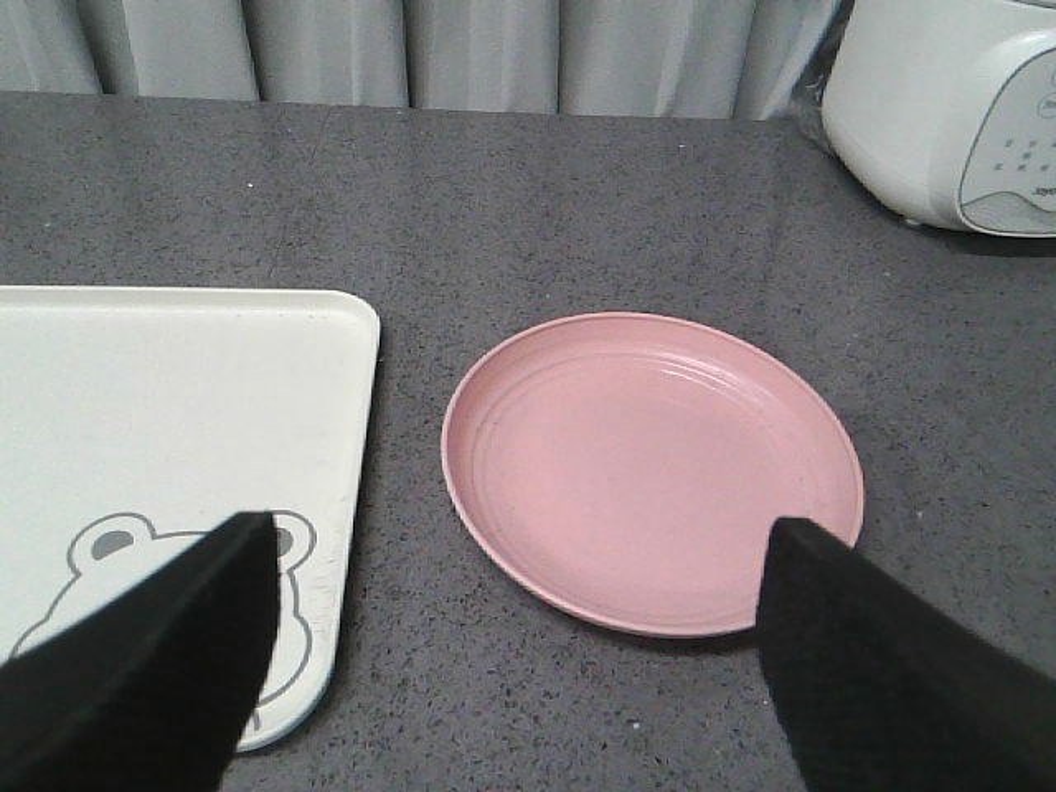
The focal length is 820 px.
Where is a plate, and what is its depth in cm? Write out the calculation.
Position in the image: (629, 452)
Edges: (446, 475), (860, 475)
Span in pixels = 860 − 446 = 414 px
Physical span ≈ 19.2 cm
Distance = focal length × physical span / span in pixels = 820 × 19.2 / 414 = 38.0 cm
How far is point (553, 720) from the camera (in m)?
0.32
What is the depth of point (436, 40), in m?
0.69
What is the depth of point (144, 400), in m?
0.43
